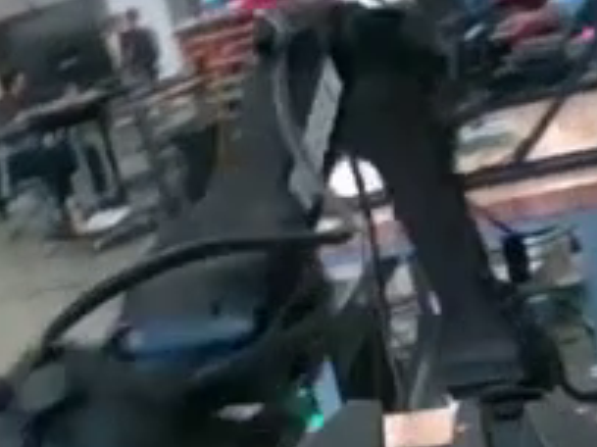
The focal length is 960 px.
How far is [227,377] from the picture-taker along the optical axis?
1.071ft

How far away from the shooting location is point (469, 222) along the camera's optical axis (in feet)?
2.06

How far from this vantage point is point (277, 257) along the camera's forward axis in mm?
373

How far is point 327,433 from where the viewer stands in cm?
9.6

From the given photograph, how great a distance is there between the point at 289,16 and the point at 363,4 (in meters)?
0.06

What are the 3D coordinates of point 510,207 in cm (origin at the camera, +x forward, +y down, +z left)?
(179.3, -2.9, -40.5)

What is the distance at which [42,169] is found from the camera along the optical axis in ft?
18.99

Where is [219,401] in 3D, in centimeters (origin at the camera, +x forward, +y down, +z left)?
(32.4, 6.1, 2.6)

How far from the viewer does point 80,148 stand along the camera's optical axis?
572.9 centimetres

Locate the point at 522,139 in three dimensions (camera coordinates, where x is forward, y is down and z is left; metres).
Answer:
(2.130, -0.186, -0.506)

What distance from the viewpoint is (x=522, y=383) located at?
0.73 metres

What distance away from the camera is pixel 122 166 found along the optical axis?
5.74 metres

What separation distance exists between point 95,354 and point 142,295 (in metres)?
0.04

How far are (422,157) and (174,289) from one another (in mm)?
258

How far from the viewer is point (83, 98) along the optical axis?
18.511 feet
